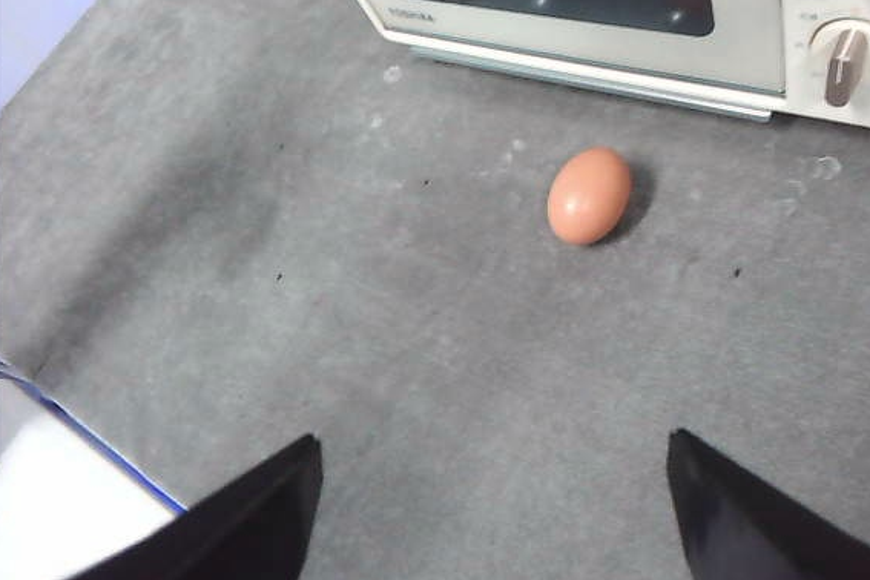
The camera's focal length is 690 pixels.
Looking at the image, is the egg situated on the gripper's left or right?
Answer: Right.
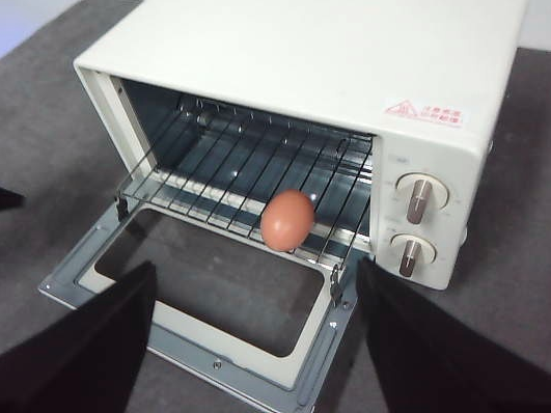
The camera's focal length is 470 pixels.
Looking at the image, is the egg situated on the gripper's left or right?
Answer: Right.
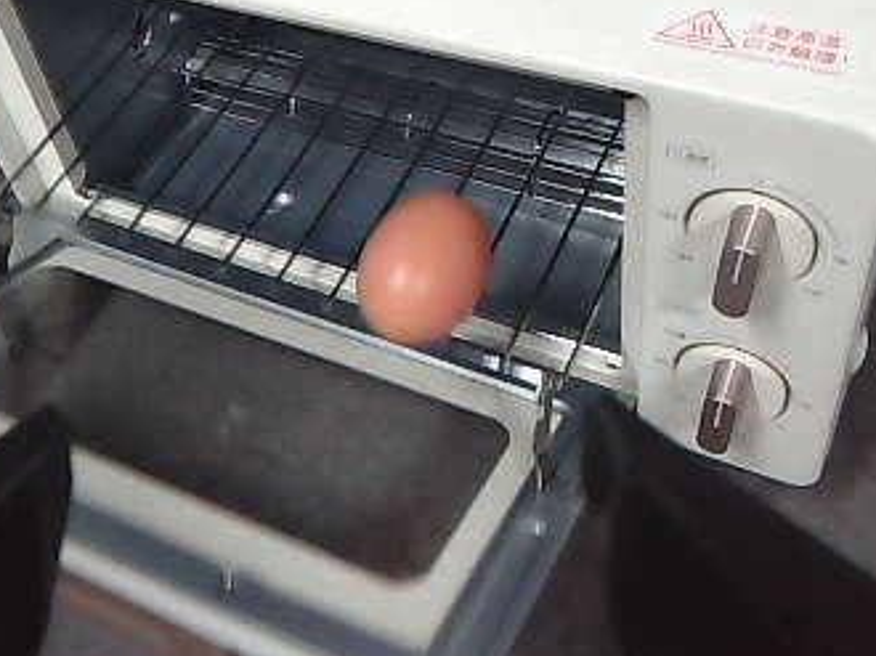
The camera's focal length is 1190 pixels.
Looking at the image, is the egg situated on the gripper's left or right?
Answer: Right.
